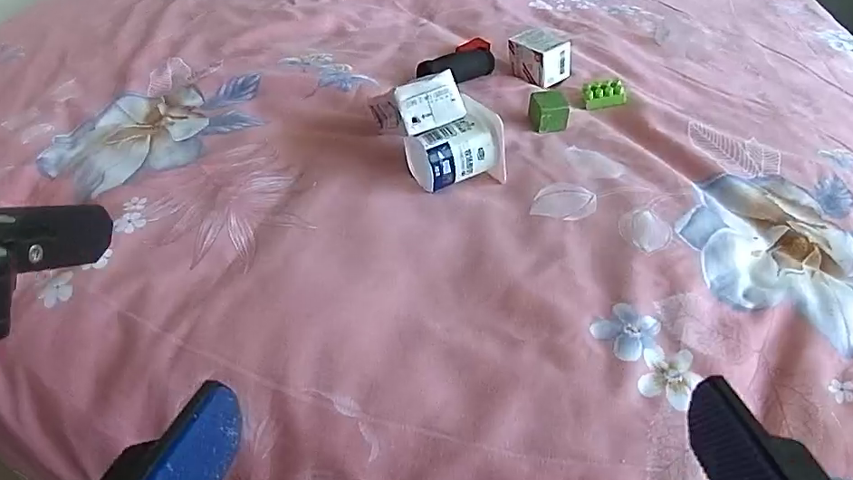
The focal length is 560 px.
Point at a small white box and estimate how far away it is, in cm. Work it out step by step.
Position in the image: (541, 58)
Endpoints: (509, 58), (571, 58)
Apparent span = 571 - 509 = 62 px
True span ~ 7.0 cm
Depth = focal length * true span / apparent span = 560 * 7.0 / 62 = 63.2 cm
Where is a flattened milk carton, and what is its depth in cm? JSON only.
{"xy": [421, 105], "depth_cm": 40.2}
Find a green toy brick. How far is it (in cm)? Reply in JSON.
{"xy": [607, 91], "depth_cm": 56.3}
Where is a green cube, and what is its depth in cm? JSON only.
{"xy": [550, 112], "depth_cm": 51.3}
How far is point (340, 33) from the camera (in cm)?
68.5
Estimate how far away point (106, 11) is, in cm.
78.1
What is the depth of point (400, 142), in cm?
48.7
